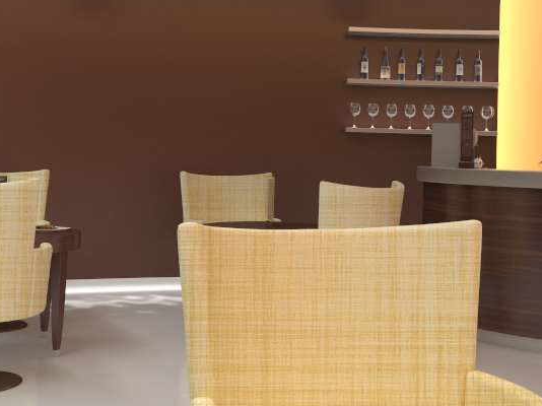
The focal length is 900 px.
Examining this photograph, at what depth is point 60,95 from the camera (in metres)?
7.47

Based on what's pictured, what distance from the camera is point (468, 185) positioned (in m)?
5.75

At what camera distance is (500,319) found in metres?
5.54

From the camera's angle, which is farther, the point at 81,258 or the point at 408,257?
the point at 81,258

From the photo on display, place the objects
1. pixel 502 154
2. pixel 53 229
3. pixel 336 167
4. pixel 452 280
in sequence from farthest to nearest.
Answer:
pixel 502 154, pixel 336 167, pixel 53 229, pixel 452 280

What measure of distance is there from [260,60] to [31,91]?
6.22 feet

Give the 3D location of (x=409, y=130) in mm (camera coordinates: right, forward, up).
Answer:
(1191, 7660, 623)

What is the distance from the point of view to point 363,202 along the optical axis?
200 inches

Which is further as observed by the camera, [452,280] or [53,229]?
[53,229]

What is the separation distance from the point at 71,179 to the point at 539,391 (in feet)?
14.4

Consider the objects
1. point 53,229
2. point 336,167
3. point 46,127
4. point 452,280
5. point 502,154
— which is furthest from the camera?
point 502,154

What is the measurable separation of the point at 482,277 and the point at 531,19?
12.1 ft

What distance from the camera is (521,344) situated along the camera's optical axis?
18.0 ft

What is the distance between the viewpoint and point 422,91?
25.9ft

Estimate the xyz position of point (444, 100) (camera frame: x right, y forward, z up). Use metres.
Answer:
(1.53, 7.86, 0.90)

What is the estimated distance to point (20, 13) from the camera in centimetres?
732

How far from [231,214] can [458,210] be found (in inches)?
78.1

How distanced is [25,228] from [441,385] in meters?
2.78

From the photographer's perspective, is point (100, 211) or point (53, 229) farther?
point (100, 211)

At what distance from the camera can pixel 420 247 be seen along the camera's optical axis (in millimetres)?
2134

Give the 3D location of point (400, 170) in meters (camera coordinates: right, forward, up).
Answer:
(1.15, 7.93, 0.29)

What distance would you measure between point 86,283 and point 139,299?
0.71m

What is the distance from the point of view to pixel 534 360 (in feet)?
17.0
